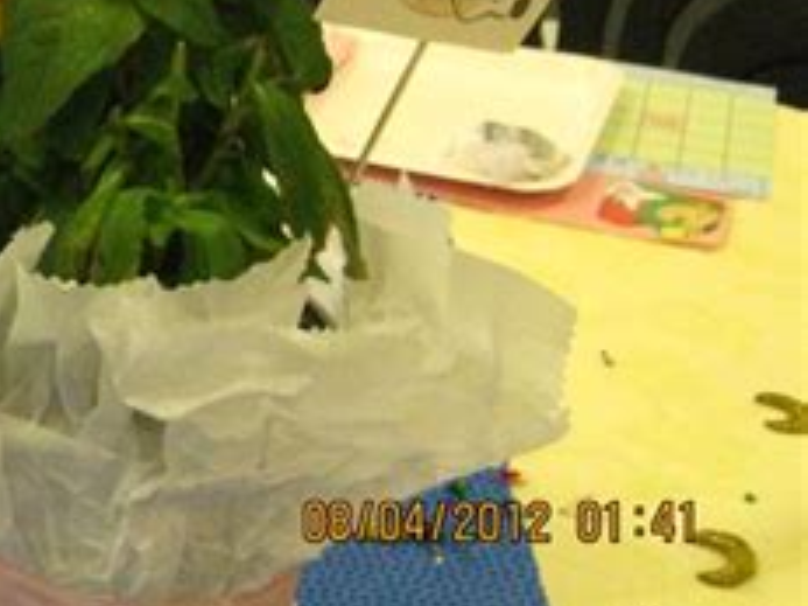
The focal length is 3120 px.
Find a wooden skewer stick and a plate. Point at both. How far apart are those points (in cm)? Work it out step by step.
Wooden skewer stick: pixel (386, 113), depth ≈ 118.6 cm
Plate: pixel (466, 110), depth ≈ 169.3 cm
Offset across the image ≈ 11.0 cm
Depth offset = 169.3 - 118.6 = 50.7 cm
Distance = √(offset across the image² + depth offset²) = √(11.0² + 50.7²) = 51.9 cm
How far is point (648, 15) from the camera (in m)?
2.145
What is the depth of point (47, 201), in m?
1.086
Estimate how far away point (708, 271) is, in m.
1.534
